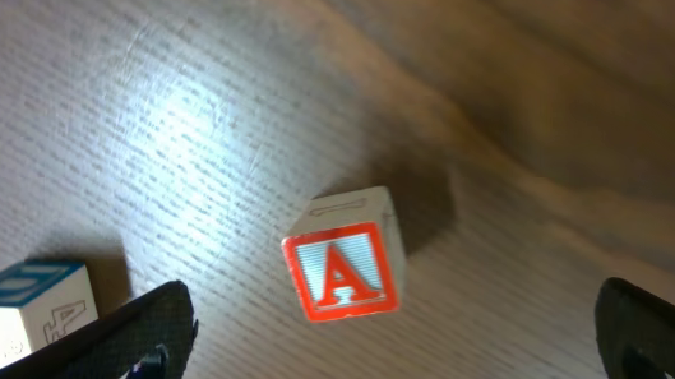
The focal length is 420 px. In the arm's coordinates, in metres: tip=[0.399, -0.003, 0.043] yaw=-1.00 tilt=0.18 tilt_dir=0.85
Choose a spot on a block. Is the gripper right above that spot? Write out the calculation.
Block: at (345, 253)
Spot straight below the gripper: (392, 256)
Error right in the picture ≈ -0.014 m
Error up in the picture ≈ 0.001 m
Picture right, in the arm's axes = (cos(yaw), sin(yaw)) = (cos(-1.00), sin(-1.00)) = (0.540, -0.841)
Picture up, in the arm's axes = (-sin(yaw), cos(yaw)) = (0.841, 0.540)
Move = error right · picture right + error up · picture up = -0.014 · (0.540, -0.841) + 0.001 · (0.841, 0.540) = (-0.007, 0.012) m
Goal = tip + move = (0.399, -0.003) + (-0.007, 0.012) = (0.392, 0.009) m
Length of the move = √((-0.007)² + 0.012²) = 0.014 m
Lined up (within 0.02 m)? 0.014 < 0.02, so yes
